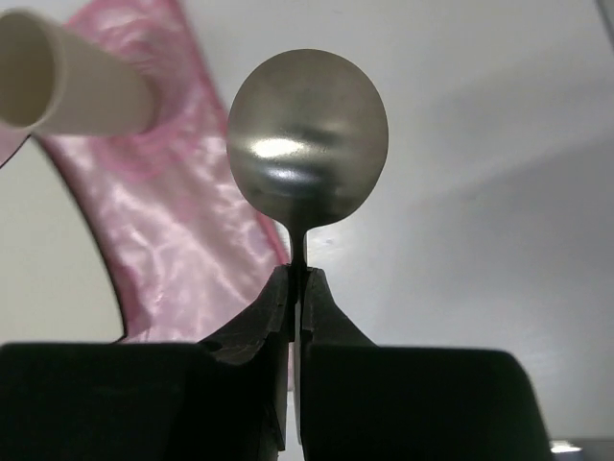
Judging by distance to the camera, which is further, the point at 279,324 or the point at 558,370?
the point at 558,370

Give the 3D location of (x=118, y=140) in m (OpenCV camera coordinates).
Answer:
(-0.179, -0.079, 0.340)

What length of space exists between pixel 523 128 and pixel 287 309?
0.771ft

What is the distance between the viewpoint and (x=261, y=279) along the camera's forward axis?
12.29 inches

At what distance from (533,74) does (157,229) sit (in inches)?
12.62

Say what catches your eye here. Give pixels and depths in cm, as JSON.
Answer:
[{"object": "spoon", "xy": [307, 134], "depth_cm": 11.0}]

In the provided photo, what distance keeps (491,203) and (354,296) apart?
12.4cm

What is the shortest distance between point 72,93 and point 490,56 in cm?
28.2

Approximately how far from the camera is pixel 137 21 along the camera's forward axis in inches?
12.83

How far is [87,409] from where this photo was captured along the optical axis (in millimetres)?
30

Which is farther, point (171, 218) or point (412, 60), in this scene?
point (171, 218)

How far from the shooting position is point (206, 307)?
0.33m

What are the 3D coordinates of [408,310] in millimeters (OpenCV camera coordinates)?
(72, 64, 291)

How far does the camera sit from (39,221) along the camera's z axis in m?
0.37

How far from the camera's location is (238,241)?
12.46 inches

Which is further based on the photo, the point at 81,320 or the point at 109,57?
the point at 81,320

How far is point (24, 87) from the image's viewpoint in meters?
0.27

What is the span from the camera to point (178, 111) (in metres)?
0.32
